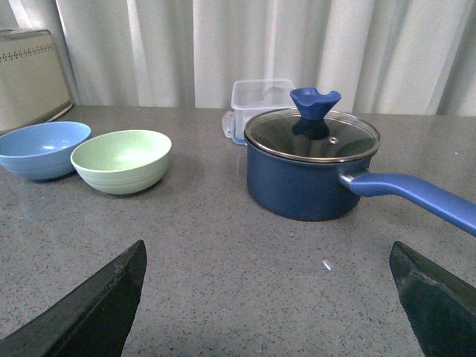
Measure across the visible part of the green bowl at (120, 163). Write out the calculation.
True size ≈ 12.8 cm
Edges: (71, 162), (169, 162)
Apparent size = 169 - 71 = 98 px
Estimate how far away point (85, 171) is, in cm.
36.6
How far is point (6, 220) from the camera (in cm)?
37.0
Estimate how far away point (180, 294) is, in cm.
27.6
